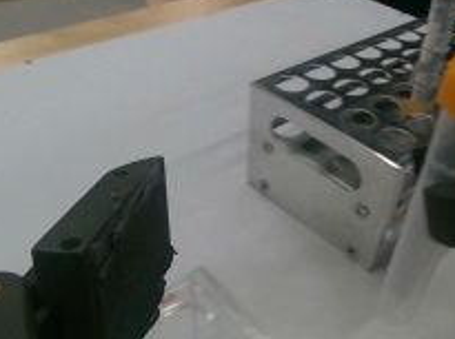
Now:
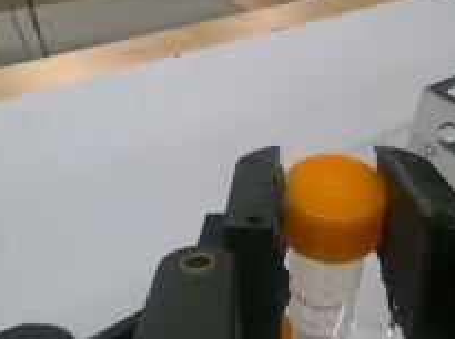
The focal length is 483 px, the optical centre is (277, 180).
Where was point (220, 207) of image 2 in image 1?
[48, 223]
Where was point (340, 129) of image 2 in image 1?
[195, 130]
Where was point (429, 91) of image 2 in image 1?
[257, 85]
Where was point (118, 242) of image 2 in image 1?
out of view
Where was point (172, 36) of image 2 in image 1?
[32, 41]
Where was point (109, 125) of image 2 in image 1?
out of view
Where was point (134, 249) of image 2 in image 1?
out of view
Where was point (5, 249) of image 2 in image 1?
out of view
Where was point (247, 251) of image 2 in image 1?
on the gripper
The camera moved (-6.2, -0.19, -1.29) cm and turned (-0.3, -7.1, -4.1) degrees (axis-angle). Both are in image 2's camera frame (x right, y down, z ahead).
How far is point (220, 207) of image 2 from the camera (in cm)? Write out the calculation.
Match in image 1: (48, 223)
Lens distortion: small
With the camera's turn undone = (48, 223) rotated by (0.3, 7.1, 4.1) degrees = (115, 205)
Parallax in x = 115 - 220 = -105 px
Pixels from centre = 115 - 277 = -162 px
Depth = (focal length * move right - pixels from centre * move ahead) / parallax = (483 * (-6.2) - (-162) * (-1.29)) / (-105) = (-2994.6 - 208.98) / (-105) = -3203.58 / (-105) = 30.5 cm
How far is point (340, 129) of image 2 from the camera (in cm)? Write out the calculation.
Match in image 1: (195, 130)
Lens distortion: small
With the camera's turn undone = (195, 130) rotated by (0.3, 7.1, 4.1) degrees = (259, 125)
Parallax in x = 259 - 340 = -81 px
Pixels from centre = 259 - 277 = -18 px
Depth = (focal length * move right - pixels from centre * move ahead) / parallax = (483 * (-6.2) - (-18) * (-1.29)) / (-81) = (-2994.6 - 23.22) / (-81) = -3017.82 / (-81) = 37.3 cm
